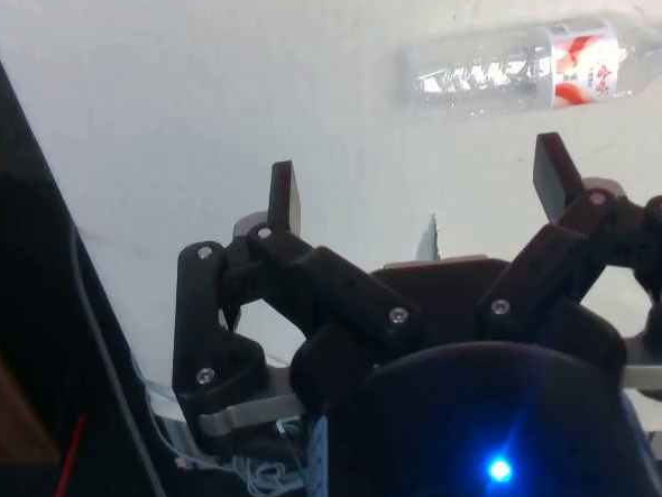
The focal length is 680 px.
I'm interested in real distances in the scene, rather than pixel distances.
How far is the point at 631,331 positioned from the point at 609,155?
0.885 ft

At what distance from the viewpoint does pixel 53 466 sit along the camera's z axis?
1.116 meters

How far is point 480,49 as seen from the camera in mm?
577

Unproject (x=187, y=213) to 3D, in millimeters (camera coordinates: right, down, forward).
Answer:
(-148, -36, 706)

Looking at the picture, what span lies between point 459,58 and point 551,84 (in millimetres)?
89

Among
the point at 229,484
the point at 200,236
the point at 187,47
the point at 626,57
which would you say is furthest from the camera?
the point at 229,484

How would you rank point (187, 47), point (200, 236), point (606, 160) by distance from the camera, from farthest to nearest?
1. point (200, 236)
2. point (606, 160)
3. point (187, 47)

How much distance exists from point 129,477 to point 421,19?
2.890 ft

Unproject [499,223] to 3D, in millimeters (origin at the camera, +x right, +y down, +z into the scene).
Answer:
(175, -26, 708)

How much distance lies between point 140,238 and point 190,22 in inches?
10.12

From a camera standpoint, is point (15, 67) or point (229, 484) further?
point (229, 484)

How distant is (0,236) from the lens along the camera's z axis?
4.856 feet

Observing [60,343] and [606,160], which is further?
[60,343]

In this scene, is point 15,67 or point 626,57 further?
point 15,67

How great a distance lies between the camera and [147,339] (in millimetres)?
850

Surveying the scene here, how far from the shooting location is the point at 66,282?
4.548 ft

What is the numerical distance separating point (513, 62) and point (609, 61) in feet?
0.235

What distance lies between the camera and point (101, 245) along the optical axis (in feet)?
2.424

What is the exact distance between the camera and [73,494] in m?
1.092

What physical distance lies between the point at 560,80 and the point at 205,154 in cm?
32.4

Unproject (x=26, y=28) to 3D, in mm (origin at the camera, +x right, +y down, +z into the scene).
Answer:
(-251, -181, 570)

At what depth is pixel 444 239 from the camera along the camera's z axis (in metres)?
0.724

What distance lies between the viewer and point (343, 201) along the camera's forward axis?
27.23 inches
